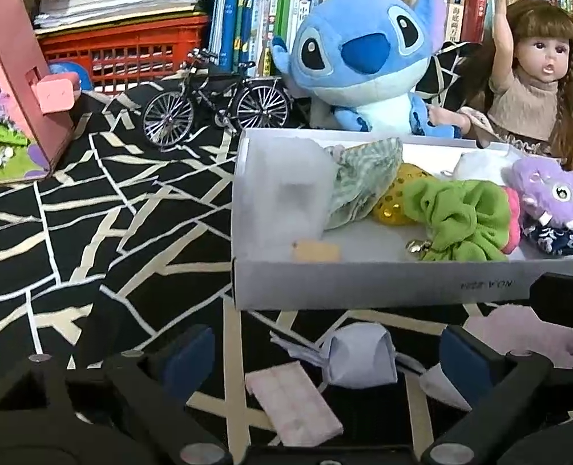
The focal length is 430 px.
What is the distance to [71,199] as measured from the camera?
0.335 m

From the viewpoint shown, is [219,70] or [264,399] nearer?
[264,399]

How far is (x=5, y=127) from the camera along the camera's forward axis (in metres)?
0.347

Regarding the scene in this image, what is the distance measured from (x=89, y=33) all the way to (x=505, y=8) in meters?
0.481

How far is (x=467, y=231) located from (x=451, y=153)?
0.673 ft

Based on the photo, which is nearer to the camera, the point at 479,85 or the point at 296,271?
the point at 296,271

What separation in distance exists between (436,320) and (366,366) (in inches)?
3.07

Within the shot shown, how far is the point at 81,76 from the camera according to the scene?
0.447 metres

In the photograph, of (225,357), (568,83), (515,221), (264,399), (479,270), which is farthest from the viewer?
(568,83)

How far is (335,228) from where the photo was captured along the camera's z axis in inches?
12.09

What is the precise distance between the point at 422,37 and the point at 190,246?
0.306 meters

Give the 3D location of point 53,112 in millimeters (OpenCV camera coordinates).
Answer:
(-255, -127, 399)

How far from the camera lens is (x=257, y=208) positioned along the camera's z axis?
284mm

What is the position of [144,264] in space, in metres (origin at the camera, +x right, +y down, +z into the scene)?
(-0.091, 0.020, 0.263)

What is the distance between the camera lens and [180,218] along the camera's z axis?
0.314 meters

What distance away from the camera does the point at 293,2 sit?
0.468m

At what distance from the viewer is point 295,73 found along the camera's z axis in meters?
0.420
